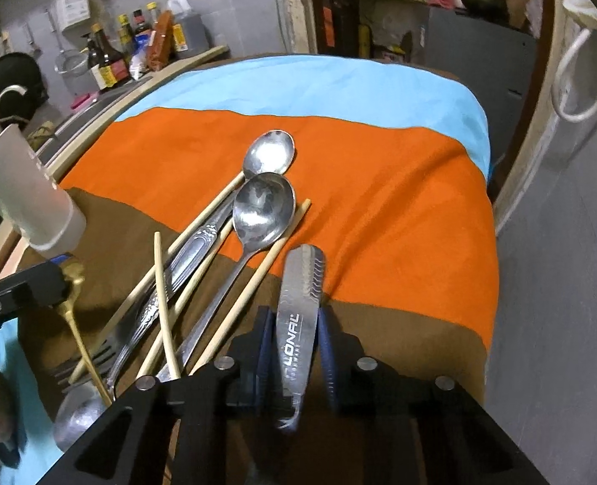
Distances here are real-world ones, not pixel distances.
distance from the spot at x=237, y=351 to the spot at x=76, y=247 - 0.199 m.
dist the spot at x=112, y=431 to the spot at x=370, y=246 - 0.144 m.
Euclidean the spot at x=231, y=262–the spot at x=248, y=445 - 0.096 m.
sensor-to-spot at x=112, y=431 distance - 0.041 m.
closer: the spot at x=445, y=94 or the spot at x=76, y=247 - The spot at x=76, y=247.
camera range to the spot at x=370, y=246 - 0.142 m.
the spot at x=248, y=445 z distance from camera - 0.083 m.
measured depth of the spot at x=231, y=262 - 0.141 m.
